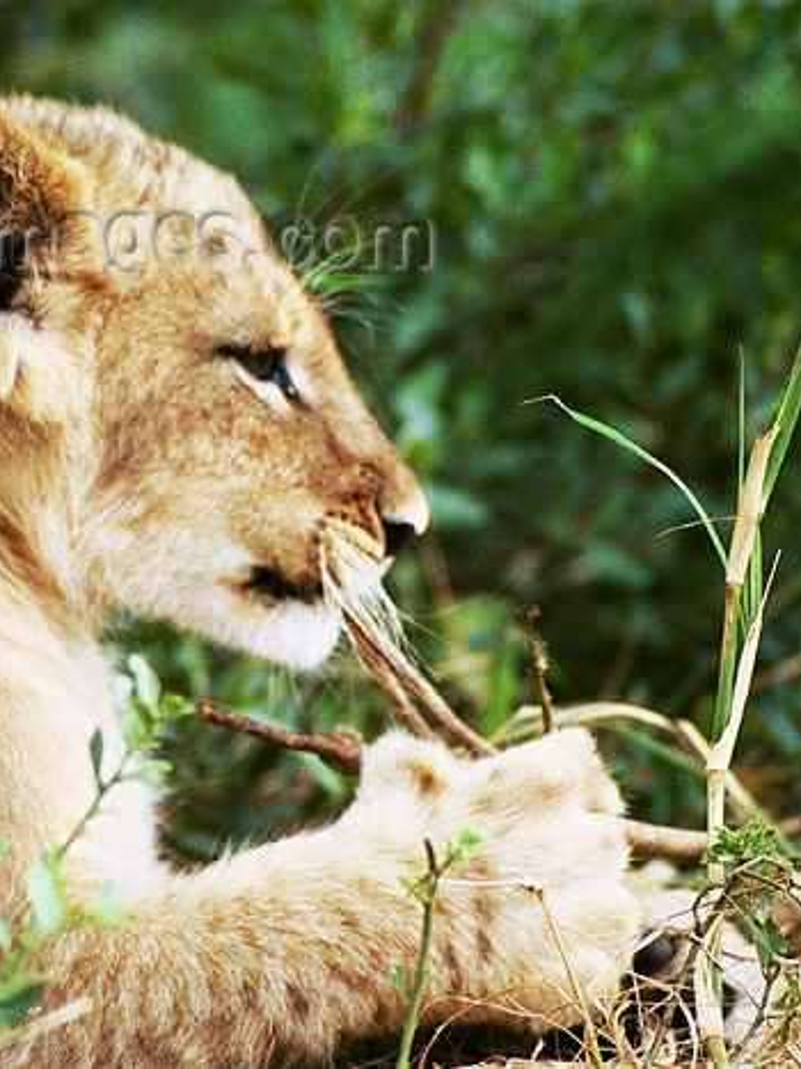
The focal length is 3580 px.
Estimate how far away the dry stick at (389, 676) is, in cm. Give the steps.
Endpoints: (348, 626), (425, 737)
Physical size: about 23.2 cm
Apparent size = sqrt((425 - 348)^2 + (737 - 626)^2) = 135 px
Depth = focal length * physical size / apparent size = 3580 * 23.2 / 135 = 615.2 cm
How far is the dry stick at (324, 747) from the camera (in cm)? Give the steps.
Endpoints: (200, 701), (361, 762)
Physical size: about 29.3 cm
Apparent size = sqrt((361 - 200)^2 + (762 - 701)^2) = 172 px
Depth = focal length * physical size / apparent size = 3580 * 29.3 / 172 = 609.8 cm
